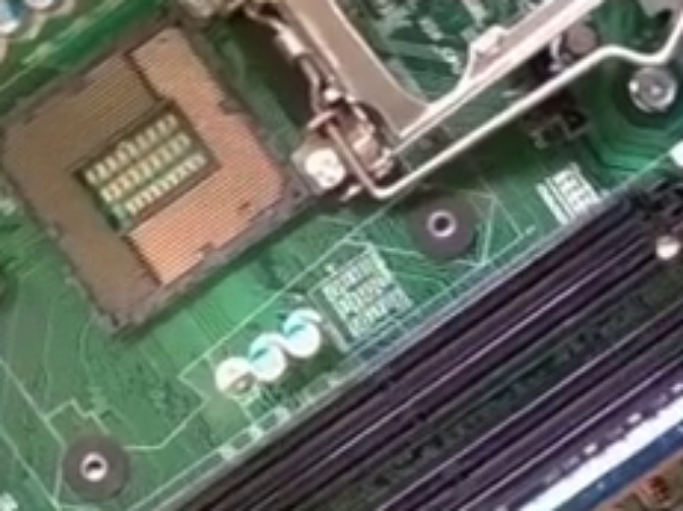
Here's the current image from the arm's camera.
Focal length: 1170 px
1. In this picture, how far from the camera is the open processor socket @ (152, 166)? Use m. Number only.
0.202
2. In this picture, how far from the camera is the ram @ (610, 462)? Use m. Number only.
0.187
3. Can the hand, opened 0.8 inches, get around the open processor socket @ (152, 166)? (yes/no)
No
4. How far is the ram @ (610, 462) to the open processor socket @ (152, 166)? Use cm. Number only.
9.2
